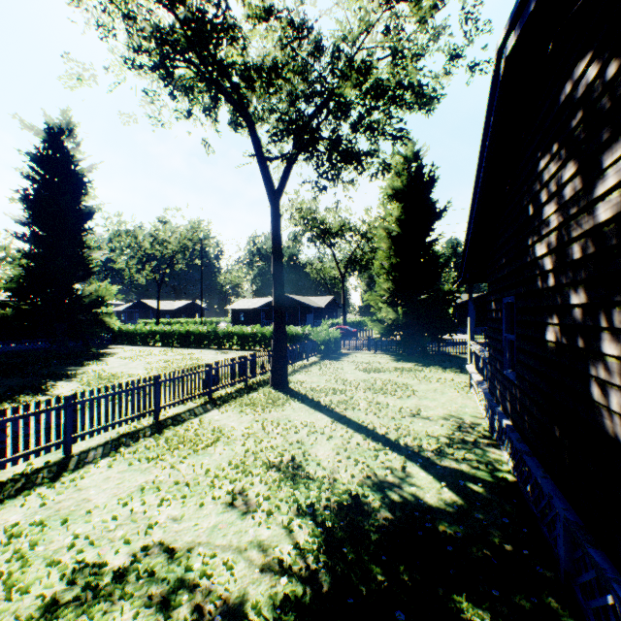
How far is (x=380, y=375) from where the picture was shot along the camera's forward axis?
1636 cm

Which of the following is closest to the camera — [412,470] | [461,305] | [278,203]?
[412,470]

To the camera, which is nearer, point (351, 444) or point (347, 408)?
point (351, 444)

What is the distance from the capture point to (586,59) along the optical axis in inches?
119

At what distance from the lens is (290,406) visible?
1087 centimetres

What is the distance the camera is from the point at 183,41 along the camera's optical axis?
414 inches

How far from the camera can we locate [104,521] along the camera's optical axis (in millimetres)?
4836

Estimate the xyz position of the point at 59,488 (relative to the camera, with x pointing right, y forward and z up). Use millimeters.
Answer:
(-4689, 5805, -3329)

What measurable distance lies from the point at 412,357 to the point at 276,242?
1432cm

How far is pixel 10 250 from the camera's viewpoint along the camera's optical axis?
68000mm

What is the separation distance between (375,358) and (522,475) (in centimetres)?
1673

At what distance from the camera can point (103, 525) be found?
478 centimetres

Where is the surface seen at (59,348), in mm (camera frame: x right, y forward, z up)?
(-21533, 26656, -3290)

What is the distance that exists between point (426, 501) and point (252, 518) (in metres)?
2.94

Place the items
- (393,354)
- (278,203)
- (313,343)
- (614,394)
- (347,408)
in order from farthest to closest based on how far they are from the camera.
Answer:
(393,354)
(313,343)
(278,203)
(347,408)
(614,394)

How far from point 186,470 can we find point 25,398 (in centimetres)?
1023

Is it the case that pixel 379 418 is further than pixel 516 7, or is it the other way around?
pixel 379 418

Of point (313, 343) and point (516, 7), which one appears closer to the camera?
point (516, 7)

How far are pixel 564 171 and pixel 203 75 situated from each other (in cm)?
1647

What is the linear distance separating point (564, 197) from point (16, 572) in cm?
805

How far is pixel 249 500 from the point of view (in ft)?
17.7

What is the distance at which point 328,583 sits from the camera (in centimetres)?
373

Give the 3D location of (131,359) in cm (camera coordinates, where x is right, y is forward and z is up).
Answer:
(-1287, 2233, -352)
